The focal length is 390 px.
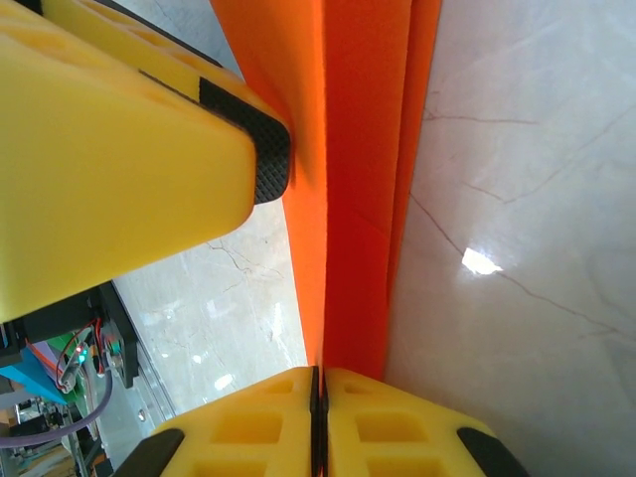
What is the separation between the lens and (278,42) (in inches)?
3.27

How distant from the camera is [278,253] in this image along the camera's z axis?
11.4 cm

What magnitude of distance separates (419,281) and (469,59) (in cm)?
3.9

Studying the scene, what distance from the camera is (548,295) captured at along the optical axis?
57mm

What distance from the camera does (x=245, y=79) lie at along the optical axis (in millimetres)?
101

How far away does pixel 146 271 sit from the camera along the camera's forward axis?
9.34 inches

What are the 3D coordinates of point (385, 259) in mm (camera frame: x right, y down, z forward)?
(14, 4, 78)

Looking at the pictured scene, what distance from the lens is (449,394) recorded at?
0.247ft

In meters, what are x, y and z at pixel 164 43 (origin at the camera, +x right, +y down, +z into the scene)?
(-0.035, -0.046, 0.091)

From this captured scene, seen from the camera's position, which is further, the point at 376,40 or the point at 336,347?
the point at 336,347

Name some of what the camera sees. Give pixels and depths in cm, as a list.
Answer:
- orange paper (358, 149): 7.1 cm

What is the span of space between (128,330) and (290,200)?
0.268 m

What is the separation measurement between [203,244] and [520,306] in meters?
0.124

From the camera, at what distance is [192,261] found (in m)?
0.172

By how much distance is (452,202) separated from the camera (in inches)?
2.61

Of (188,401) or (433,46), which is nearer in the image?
(433,46)

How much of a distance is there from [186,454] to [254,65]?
0.084 metres
